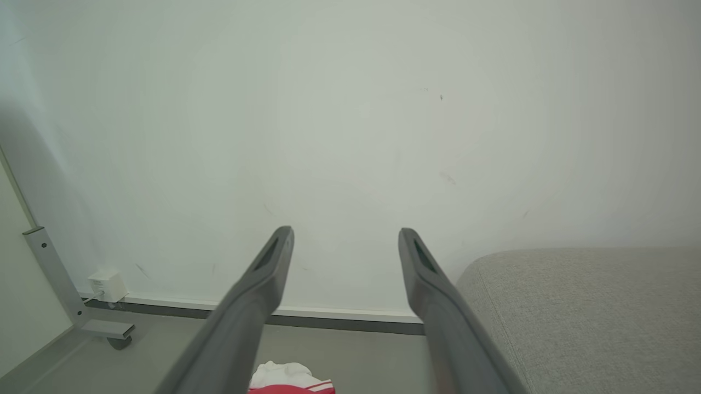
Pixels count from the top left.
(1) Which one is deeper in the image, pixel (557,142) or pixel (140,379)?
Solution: pixel (140,379)
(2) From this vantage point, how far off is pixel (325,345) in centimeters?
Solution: 72.2
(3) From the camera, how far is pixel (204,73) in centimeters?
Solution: 56.3
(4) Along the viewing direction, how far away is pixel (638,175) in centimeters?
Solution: 48.6
